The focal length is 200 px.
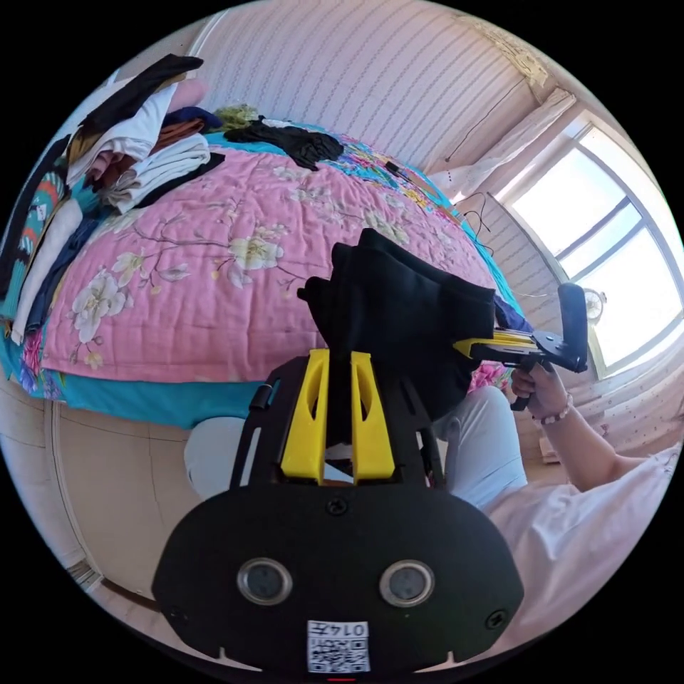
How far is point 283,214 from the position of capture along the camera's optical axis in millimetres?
471

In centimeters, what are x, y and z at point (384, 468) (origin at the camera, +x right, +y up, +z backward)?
(1.4, -4.1, -6.2)

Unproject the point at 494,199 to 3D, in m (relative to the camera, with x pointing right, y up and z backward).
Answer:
(1.795, 1.791, -1.568)

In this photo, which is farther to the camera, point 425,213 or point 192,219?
point 425,213

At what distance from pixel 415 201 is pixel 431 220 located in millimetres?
226

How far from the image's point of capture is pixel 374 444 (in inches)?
2.73

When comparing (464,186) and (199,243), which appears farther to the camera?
(464,186)

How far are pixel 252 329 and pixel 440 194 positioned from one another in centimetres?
220.1

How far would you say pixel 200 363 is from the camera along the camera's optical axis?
277mm

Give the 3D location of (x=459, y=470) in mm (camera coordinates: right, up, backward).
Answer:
(316, -331, -441)

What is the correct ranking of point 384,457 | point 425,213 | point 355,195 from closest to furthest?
1. point 384,457
2. point 355,195
3. point 425,213

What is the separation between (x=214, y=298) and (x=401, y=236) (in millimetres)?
683

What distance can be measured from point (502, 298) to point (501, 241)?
1.326 meters

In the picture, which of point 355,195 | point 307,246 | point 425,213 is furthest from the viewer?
point 425,213

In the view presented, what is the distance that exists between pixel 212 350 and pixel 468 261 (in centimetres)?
122.4

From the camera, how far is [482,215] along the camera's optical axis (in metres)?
1.782

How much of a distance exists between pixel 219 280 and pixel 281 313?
14.1 cm

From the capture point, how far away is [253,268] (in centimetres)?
36.5

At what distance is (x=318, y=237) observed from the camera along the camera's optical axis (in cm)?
49.6

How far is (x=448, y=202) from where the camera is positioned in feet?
4.784

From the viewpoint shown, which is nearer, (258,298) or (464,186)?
(258,298)

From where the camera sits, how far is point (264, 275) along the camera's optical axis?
37.2cm

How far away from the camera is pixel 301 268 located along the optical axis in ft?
1.378
